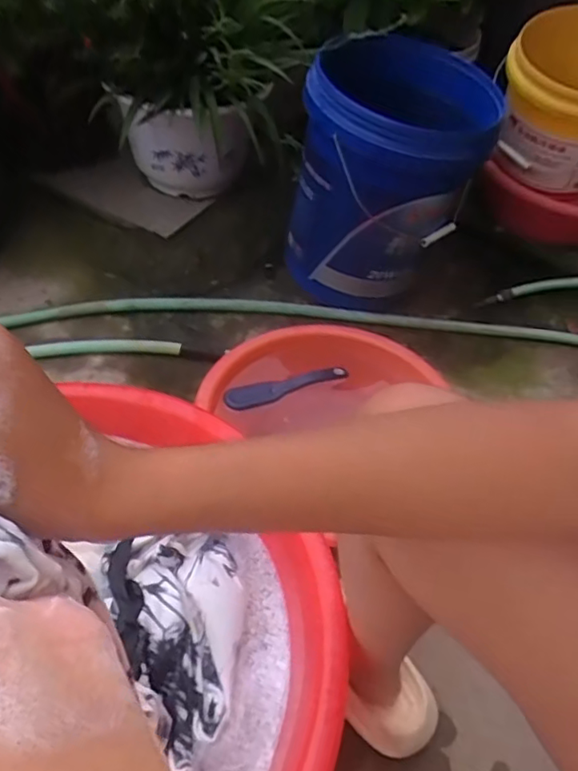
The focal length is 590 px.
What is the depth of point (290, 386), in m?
0.847
